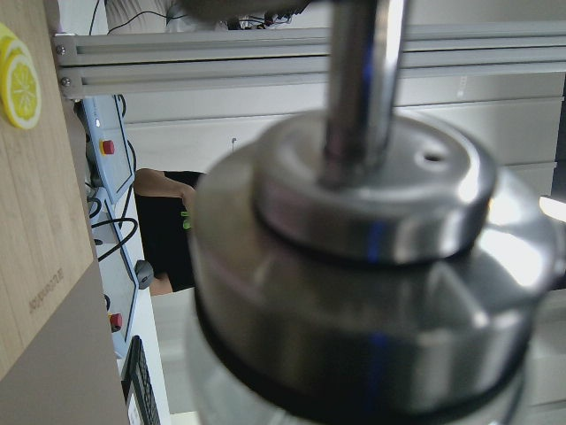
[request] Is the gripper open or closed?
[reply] Its state is not clearly visible.
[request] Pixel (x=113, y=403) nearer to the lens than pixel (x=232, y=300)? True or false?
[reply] False.
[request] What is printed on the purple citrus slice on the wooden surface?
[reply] The citrus slice is yellow, not purple.
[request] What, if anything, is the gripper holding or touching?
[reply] This cannot be determined from the view.
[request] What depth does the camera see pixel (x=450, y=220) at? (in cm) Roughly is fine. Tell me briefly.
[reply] The camera sees pixel (x=450, y=220) at a depth of 15cm.
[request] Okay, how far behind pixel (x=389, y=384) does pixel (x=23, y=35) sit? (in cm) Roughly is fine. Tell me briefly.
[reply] The range offset of pixel (x=23, y=35) beyond pixel (x=389, y=384) is 21cm.
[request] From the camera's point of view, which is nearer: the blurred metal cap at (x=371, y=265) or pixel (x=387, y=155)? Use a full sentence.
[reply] Of the blurred metal cap at (x=371, y=265) and pixel (x=387, y=155), the lower depth value goes to the blurred metal cap at (x=371, y=265).
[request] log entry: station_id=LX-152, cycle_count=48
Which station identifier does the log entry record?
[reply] LX-152
